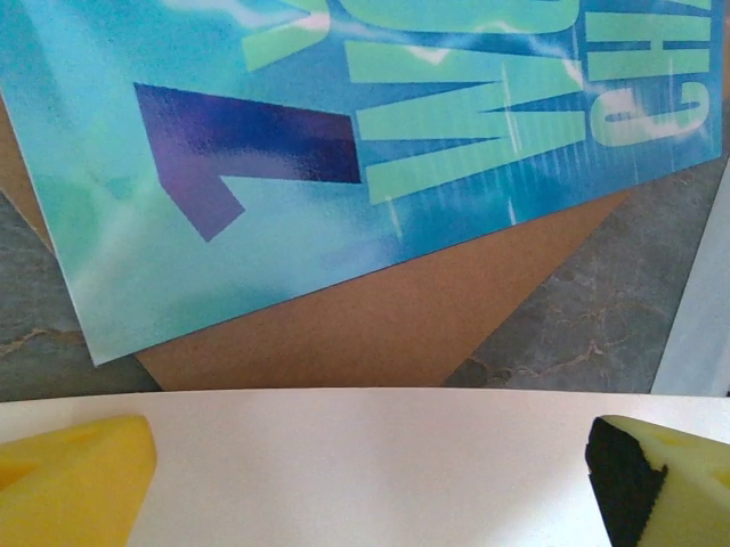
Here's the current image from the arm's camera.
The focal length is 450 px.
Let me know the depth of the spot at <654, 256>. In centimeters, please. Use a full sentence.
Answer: Along the camera's viewing axis, the spot at <654, 256> is 21.8 cm out.
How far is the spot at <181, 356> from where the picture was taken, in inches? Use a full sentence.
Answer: The spot at <181, 356> is at a depth of 4.0 in.
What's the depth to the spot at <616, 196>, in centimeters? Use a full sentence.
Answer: The spot at <616, 196> is at a depth of 19.0 cm.
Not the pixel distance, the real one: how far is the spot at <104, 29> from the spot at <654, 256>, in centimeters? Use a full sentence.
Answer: The direct distance between the spot at <104, 29> and the spot at <654, 256> works out to 23.8 cm.
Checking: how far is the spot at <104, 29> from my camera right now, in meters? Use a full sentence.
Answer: In camera coordinates, the spot at <104, 29> has a depth of 0.085 m.
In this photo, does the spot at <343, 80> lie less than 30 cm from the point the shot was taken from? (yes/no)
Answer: yes
